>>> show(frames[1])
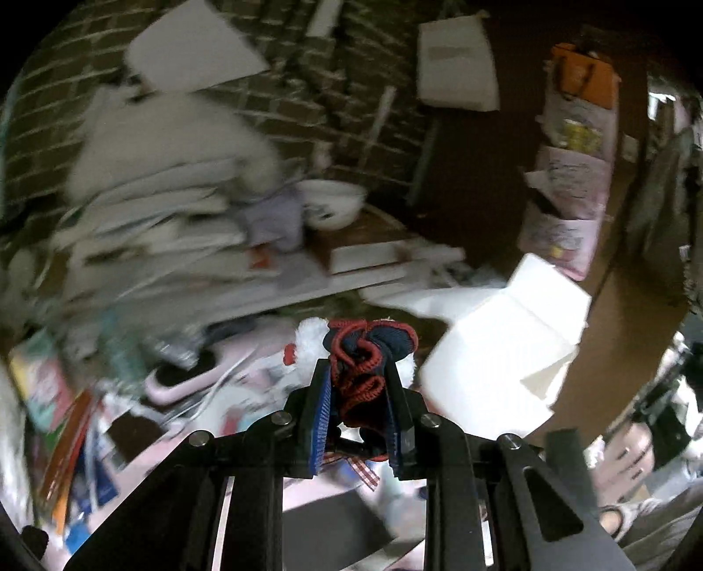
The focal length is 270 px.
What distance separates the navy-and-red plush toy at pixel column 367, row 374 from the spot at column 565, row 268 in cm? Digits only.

59.9

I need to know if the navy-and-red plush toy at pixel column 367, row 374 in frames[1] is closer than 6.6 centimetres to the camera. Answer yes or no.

no

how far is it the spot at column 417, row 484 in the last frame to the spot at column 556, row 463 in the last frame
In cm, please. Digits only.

16.8

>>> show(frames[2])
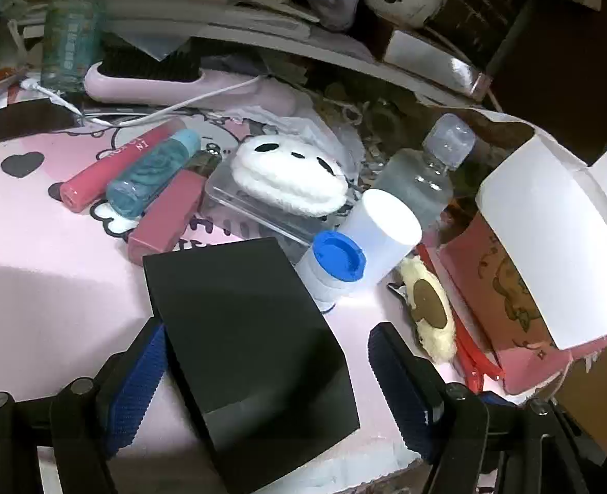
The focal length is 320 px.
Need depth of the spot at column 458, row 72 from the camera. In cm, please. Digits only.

31.3

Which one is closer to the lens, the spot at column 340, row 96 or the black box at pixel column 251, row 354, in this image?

black box at pixel column 251, row 354

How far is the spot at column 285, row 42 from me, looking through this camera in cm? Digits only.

24.3

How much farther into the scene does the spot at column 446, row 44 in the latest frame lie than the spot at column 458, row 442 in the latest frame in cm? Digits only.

31.4

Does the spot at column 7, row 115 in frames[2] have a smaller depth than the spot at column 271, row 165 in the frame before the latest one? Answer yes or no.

yes

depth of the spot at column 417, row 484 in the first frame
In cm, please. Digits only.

23.6

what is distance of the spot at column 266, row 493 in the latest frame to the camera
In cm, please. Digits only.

9.6

